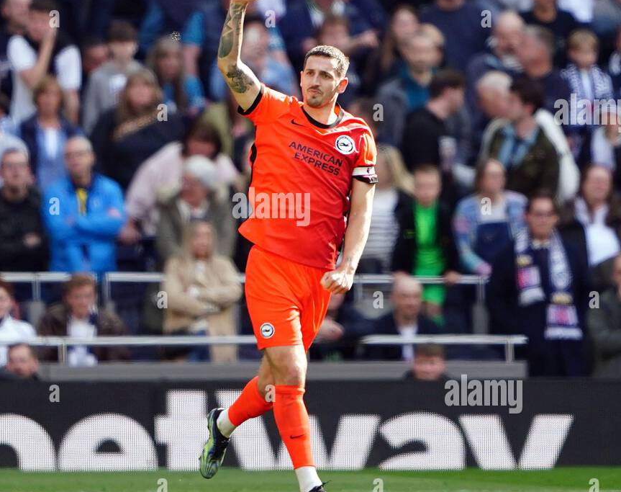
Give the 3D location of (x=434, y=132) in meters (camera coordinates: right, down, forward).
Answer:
(1.09, -1.00, 15.49)

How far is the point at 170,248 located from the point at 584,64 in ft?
14.4

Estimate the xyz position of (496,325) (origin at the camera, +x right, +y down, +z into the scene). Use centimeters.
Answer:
(156, 67, 1483)

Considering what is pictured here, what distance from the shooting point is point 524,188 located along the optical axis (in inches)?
606

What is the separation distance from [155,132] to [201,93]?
0.85m

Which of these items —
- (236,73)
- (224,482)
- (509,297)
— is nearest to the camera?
(236,73)

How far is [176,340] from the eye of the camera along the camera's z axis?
557 inches

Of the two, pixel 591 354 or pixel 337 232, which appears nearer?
pixel 337 232

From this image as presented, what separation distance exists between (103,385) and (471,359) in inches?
124

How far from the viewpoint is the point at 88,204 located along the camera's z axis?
1464 centimetres

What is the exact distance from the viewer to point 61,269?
48.7 ft

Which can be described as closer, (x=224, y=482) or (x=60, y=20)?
(x=224, y=482)

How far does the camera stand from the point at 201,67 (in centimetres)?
1618

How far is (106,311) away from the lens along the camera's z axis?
14.4m

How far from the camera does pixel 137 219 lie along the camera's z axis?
49.6 ft

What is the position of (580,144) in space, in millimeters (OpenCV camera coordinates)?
(2491, -937, 16260)

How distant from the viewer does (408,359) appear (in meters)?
14.7

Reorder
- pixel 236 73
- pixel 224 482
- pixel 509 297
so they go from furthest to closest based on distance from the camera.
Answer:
pixel 509 297 → pixel 224 482 → pixel 236 73

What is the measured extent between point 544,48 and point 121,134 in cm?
398

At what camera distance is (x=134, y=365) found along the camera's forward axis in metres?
14.1

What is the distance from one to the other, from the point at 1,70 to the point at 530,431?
5685mm

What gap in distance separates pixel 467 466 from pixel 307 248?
4.79m

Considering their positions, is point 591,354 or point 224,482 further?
point 591,354
